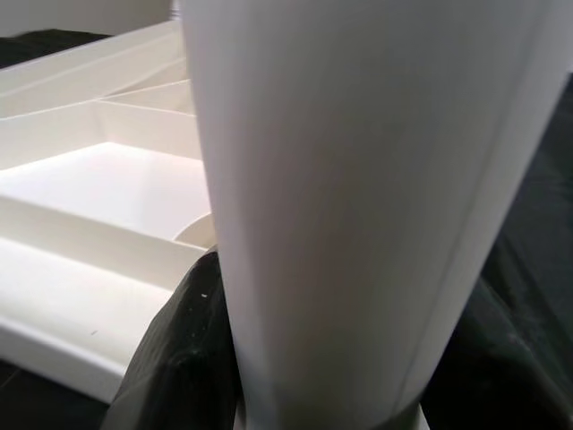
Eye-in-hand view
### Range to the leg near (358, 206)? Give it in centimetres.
Looks like 5.1 cm.

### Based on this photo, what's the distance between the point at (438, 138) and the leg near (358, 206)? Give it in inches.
About 0.5 in.

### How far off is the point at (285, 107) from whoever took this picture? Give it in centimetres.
Somewhere near 4.7 cm.

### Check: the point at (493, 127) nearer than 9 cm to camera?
Yep.

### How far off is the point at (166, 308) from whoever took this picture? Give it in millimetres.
The point at (166, 308) sits about 63 mm away.

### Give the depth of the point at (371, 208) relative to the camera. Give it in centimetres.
The camera is 5.1 cm from the point at (371, 208).

